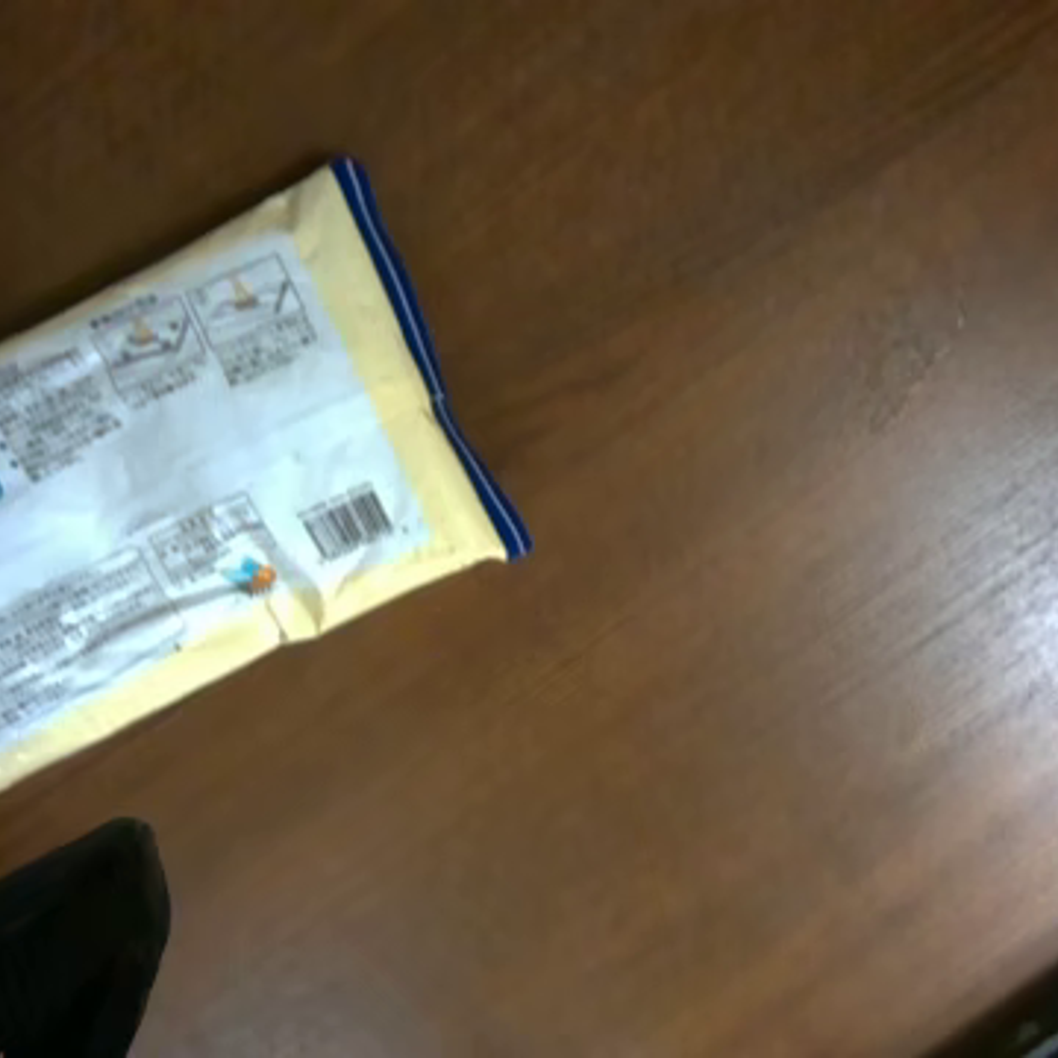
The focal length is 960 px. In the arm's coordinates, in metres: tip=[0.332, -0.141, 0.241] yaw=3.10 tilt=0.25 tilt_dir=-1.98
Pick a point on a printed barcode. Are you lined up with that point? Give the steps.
Printed barcode: pixel (345, 524)
Where the gripper would land: (559, 490)
Gap right in the image ≈ -0.069 m
Gap up in the image ≈ -0.006 m
Image right, in the arm's axes = (cos(yaw), sin(yaw)) = (cos(3.10), sin(3.10)) = (-0.999, 0.042)
Image up, in the arm's axes = (-sin(yaw), cos(yaw)) = (-0.042, -0.999)
Move = gap right * image right + gap up * image up = -0.069 * (-0.999, 0.042) + (-0.006) * (-0.042, -0.999) = (0.069, 0.003) m
Goal = tip + move = (0.332, -0.141) + (0.069, 0.003) = (0.401, -0.138) m
Distance to move = sqrt(0.069^2 + 0.003^2) = 0.069 m
Lined up (within 0.02 m)? 0.069 >= 0.02, so no
